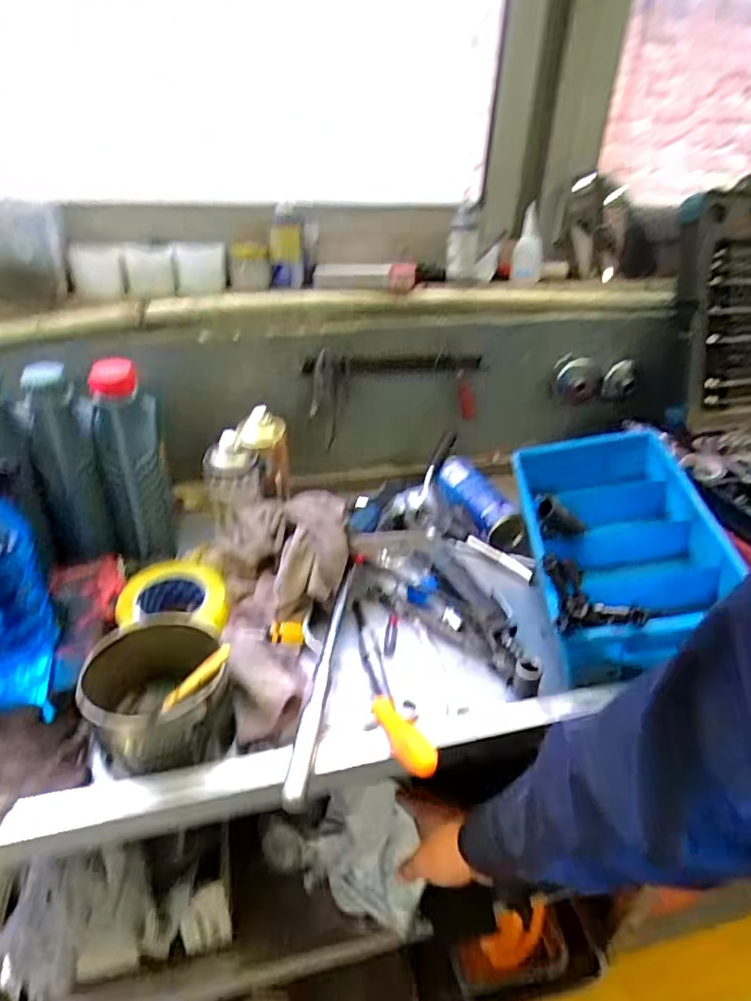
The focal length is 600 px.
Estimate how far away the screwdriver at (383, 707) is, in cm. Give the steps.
Edge pixels: (352, 607), (437, 767)
Physical size across the view ≈ 18.7 cm
Apparent size = √((437 − 352)² + (767 − 607)²) = 181 px
Distance = focal length × physical size ÷ apparent size = 600 × 18.7 ÷ 181 = 62.0 cm
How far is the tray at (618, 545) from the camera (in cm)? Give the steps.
Edge pixels: (599, 434), (655, 666)
Physical size across the view ≈ 29.9 cm
Apparent size = √((655 − 599)² + (666 − 434)²) = 239 px
Distance = focal length × physical size ÷ apparent size = 600 × 29.9 ÷ 239 = 75.1 cm
